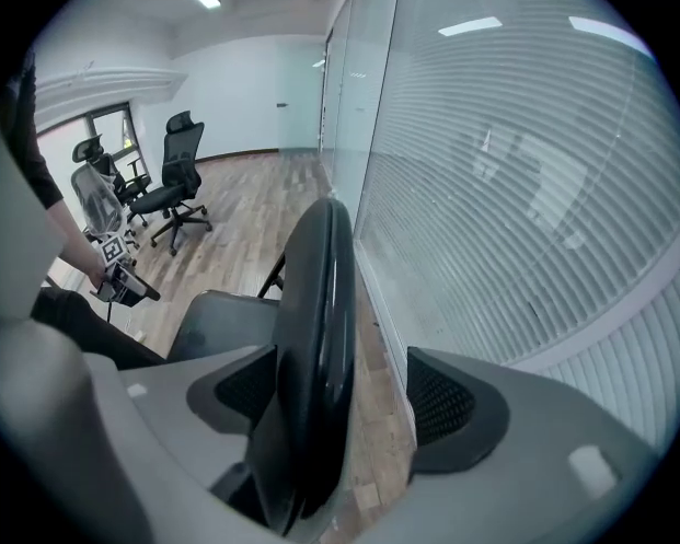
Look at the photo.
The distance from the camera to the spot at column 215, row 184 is 213.1 centimeters.
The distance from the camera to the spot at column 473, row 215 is 35.5 centimeters.
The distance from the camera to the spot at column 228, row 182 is 217.2 centimeters.
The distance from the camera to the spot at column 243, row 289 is 99.4 centimeters.
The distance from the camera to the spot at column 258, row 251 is 122.5 centimeters.
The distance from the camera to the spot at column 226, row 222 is 145.6 centimeters.
